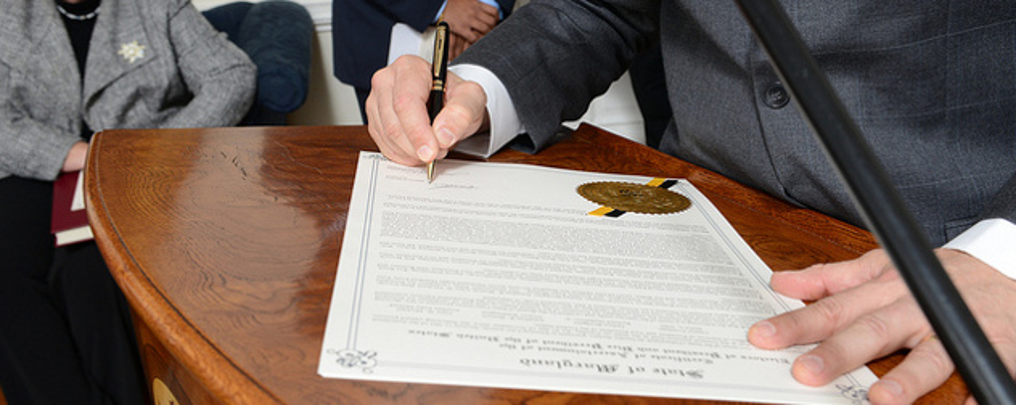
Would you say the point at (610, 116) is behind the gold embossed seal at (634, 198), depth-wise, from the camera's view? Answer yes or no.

yes

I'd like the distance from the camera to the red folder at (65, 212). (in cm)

128.7 centimetres

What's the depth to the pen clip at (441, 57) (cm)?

77.4 centimetres

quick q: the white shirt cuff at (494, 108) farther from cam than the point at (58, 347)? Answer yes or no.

no

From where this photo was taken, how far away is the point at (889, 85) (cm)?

74.3 centimetres

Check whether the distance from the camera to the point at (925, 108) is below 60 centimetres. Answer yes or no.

no

